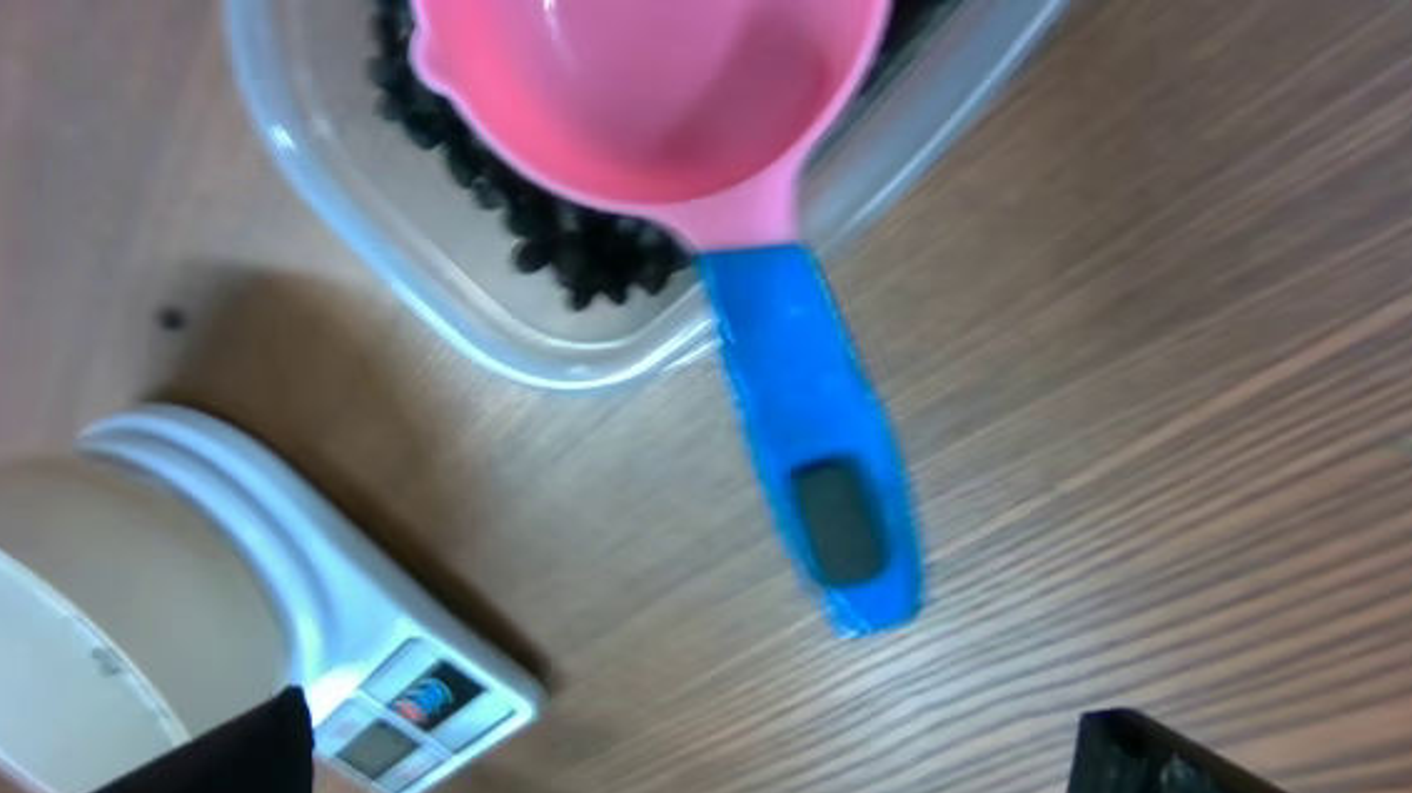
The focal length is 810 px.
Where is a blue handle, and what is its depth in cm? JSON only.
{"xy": [819, 435], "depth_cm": 13.8}
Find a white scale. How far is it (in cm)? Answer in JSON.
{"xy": [420, 696], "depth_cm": 35.7}
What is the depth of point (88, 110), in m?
0.282
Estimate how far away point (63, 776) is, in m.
0.345
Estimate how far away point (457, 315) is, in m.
0.176
